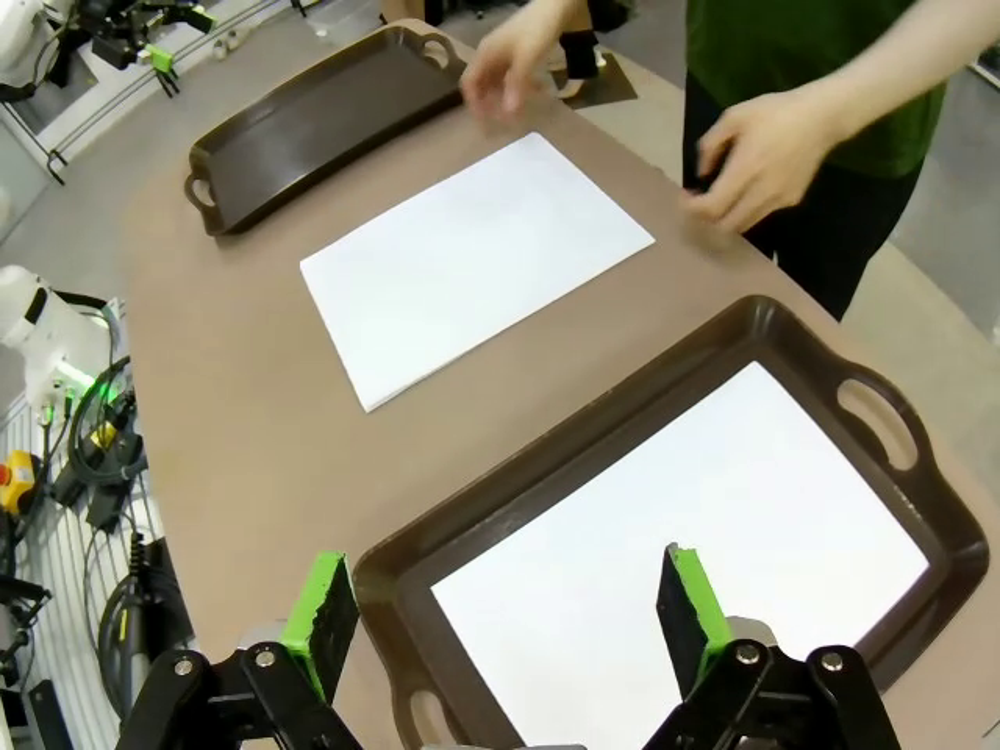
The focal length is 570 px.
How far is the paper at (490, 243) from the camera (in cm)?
55.7
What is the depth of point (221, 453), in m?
0.484
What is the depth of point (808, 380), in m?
0.384
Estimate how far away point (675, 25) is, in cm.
209.3
